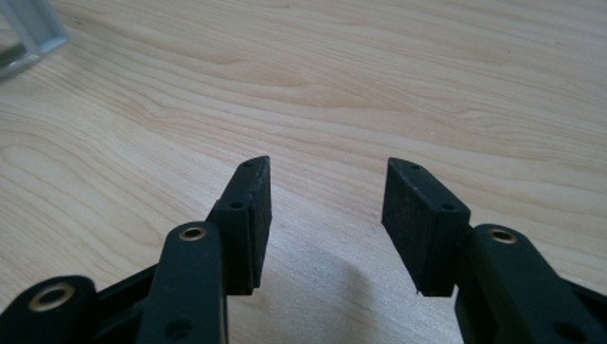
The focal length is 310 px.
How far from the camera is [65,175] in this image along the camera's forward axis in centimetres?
15.1

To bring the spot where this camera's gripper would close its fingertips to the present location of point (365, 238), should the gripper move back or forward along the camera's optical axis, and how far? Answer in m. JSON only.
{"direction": "forward", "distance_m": 0.028}

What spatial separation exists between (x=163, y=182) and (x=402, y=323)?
0.123 metres

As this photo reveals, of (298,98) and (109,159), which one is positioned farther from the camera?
(298,98)

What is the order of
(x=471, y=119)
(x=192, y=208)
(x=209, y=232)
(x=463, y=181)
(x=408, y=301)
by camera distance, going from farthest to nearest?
1. (x=471, y=119)
2. (x=463, y=181)
3. (x=192, y=208)
4. (x=408, y=301)
5. (x=209, y=232)

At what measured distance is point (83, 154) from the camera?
0.161 metres

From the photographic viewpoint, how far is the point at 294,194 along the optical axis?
153 mm

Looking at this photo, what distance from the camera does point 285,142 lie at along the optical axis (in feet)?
0.570

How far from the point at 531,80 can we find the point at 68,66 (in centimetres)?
32.7

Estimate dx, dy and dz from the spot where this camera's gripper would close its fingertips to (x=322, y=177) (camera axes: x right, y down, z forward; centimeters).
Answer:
(0.1, -0.4, 4.8)

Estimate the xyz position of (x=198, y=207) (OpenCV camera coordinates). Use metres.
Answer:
(-0.049, 0.016, 0.145)

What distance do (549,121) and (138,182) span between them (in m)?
0.248

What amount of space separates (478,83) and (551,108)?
49 millimetres

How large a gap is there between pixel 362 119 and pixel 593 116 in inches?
6.22

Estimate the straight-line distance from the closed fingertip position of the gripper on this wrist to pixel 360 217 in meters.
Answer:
0.042

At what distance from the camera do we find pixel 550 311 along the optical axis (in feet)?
0.159

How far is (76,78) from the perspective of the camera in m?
0.199

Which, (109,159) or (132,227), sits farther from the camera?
(109,159)

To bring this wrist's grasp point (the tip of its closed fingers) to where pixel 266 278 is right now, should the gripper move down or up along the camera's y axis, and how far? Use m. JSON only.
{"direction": "down", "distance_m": 0.037}

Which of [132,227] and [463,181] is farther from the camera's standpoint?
[463,181]

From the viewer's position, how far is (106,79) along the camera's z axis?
20.1cm

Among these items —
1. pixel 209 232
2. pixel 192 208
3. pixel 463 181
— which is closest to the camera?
pixel 209 232

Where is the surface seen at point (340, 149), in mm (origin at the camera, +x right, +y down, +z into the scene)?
(21, -12, 173)

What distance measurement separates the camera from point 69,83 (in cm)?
19.6

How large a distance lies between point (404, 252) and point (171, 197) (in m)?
0.109

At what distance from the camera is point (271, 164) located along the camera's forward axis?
163 millimetres

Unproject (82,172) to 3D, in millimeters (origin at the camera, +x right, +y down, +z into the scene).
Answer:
(-109, 1, 153)
